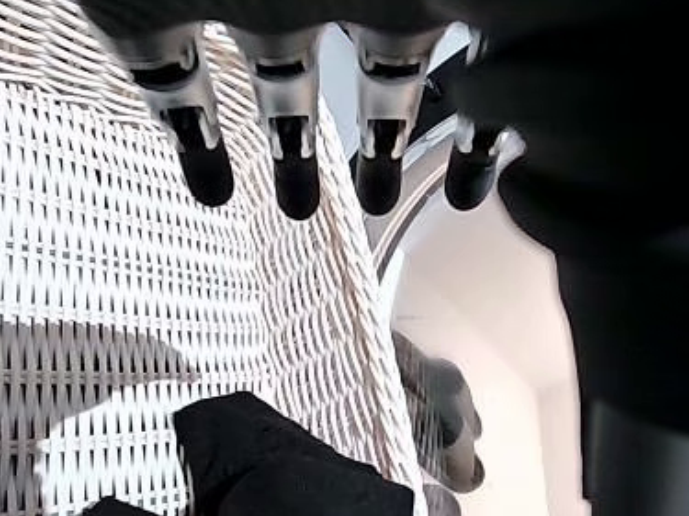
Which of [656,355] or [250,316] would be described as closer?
[656,355]

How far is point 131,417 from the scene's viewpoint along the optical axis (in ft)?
0.743

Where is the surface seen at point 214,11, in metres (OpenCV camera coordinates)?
(-0.018, -0.033, 0.084)

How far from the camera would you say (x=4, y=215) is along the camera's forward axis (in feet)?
0.769

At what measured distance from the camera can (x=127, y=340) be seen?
24.5 centimetres

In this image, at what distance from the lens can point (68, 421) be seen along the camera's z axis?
20.8cm

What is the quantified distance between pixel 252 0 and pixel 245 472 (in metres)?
0.171

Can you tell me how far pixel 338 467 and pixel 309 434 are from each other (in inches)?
1.80

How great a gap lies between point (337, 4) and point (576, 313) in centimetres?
5.0

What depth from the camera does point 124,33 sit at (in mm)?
90

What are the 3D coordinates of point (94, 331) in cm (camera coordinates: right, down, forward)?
(-10.6, 3.1, 23.6)

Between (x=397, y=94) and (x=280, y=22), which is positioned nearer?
(x=280, y=22)

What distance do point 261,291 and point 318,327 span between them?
0.141 feet

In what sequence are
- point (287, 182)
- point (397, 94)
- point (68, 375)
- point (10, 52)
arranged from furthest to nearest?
point (10, 52)
point (68, 375)
point (287, 182)
point (397, 94)

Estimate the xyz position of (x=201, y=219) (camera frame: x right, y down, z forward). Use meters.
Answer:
(-0.077, -0.020, 0.311)

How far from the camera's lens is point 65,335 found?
0.226 metres

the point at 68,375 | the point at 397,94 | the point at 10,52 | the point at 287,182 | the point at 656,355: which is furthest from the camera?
the point at 10,52

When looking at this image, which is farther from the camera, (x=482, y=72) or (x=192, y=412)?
(x=192, y=412)

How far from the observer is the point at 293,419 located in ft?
0.919

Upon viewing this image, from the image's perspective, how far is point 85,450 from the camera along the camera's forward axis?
0.676 feet

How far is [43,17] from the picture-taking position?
10.17 inches

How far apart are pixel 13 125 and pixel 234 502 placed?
191 mm

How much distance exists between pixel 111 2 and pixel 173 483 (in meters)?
0.193
